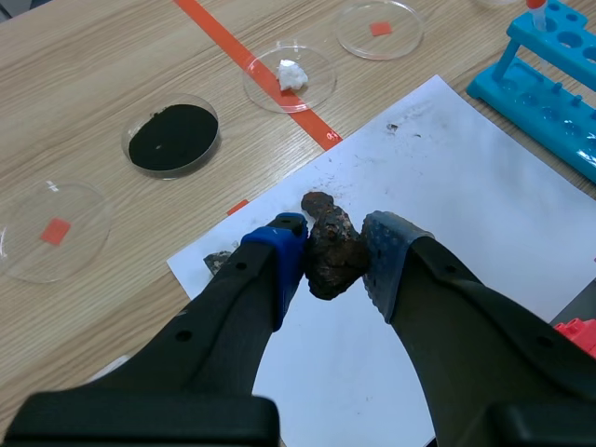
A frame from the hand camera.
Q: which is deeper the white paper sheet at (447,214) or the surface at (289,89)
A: surface at (289,89)
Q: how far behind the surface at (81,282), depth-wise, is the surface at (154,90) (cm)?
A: 8.4
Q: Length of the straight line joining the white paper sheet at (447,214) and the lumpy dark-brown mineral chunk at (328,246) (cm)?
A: 18.5
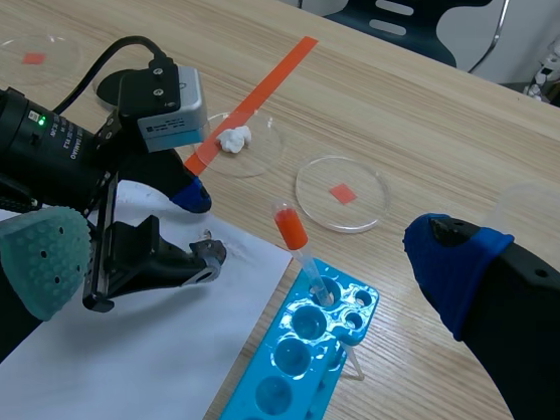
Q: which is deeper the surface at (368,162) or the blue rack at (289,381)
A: surface at (368,162)
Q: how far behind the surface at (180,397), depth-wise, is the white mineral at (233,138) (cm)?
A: 12.7
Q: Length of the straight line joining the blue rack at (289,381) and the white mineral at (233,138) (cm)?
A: 22.8
